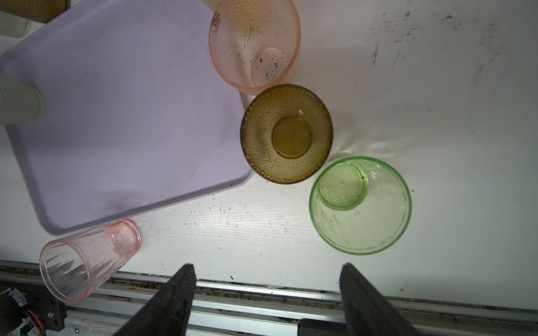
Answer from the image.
### if the hand moves 9 cm straight ahead, does it still fall short of the tray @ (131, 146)
Write 1 for yes and 0 for no.
1

### gripper has to go right for the tray? Write 1 for yes and 0 for no.
0

